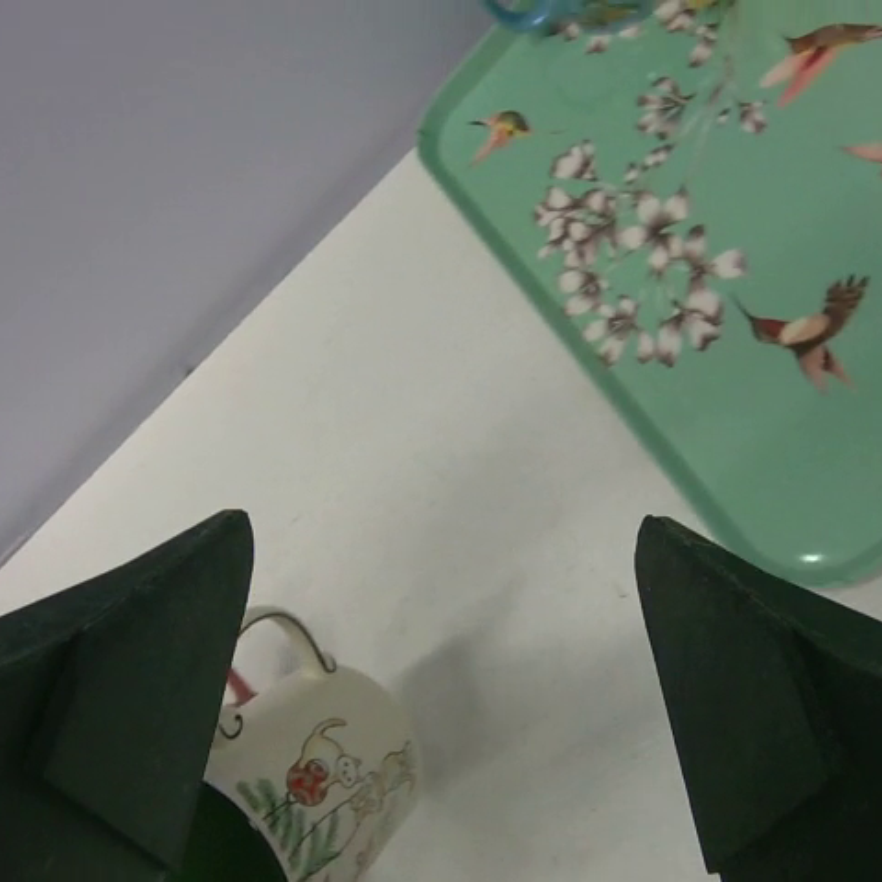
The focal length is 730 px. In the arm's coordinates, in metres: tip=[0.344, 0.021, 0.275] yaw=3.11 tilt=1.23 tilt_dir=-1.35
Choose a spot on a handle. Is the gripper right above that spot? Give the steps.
Handle: at (316, 662)
Going straight down, the gripper lands at: (761, 597)
Offset right in the image ≈ -0.205 m
Offset up in the image ≈ -0.032 m
Image right, in the arm's axes = (cos(yaw), sin(yaw)) = (cos(3.11), sin(3.11)) = (-1.000, 0.032)
Image up, in the arm's axes = (-sin(yaw), cos(yaw)) = (-0.032, -1.000)
Move = offset right × image right + offset up × image up = -0.205 × (-1.000, 0.032) + (-0.032) × (-0.032, -1.000) = (0.206, 0.025) m
Target = tip + move = (0.344, 0.021) + (0.206, 0.025) = (0.550, 0.046) m
Length of the move = √(0.206² + 0.025²) = 0.208 m
Lined up (within 0.02 m)? 0.208 ≥ 0.02, so no
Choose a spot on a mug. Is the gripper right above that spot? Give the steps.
Mug: at (316, 754)
Going straight down, the gripper lands at: (761, 597)
Offset right in the image ≈ -0.175 m
Offset up in the image ≈ -0.073 m
Image right, in the arm's axes = (cos(yaw), sin(yaw)) = (cos(3.11), sin(3.11)) = (-1.000, 0.032)
Image up, in the arm's axes = (-sin(yaw), cos(yaw)) = (-0.032, -1.000)
Move = offset right × image right + offset up × image up = -0.175 × (-1.000, 0.032) + (-0.073) × (-0.032, -1.000) = (0.177, 0.067) m
Target = tip + move = (0.344, 0.021) + (0.177, 0.067) = (0.521, 0.088) m
Length of the move = √(0.177² + 0.067²) = 0.189 m
Lined up (within 0.02 m)? 0.189 ≥ 0.02, so no
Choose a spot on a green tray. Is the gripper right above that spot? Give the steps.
Green tray: at (825, 482)
Going straight down, the gripper lands at: (761, 597)
Offset right in the image ≈ 0.037 m
Offset up in the image ≈ 0.054 m
Image right, in the arm's axes = (cos(yaw), sin(yaw)) = (cos(3.11), sin(3.11)) = (-1.000, 0.032)
Image up, in the arm's axes = (-sin(yaw), cos(yaw)) = (-0.032, -1.000)
Move = offset right × image right + offset up × image up = 0.037 × (-1.000, 0.032) + 0.054 × (-0.032, -1.000) = (-0.039, -0.053) m
Target = tip + move = (0.344, 0.021) + (-0.039, -0.053) = (0.305, -0.032) m
Length of the move = √((-0.039)² + (-0.053)²) = 0.066 m
Lined up (within 0.02 m)? 0.066 ≥ 0.02, so no
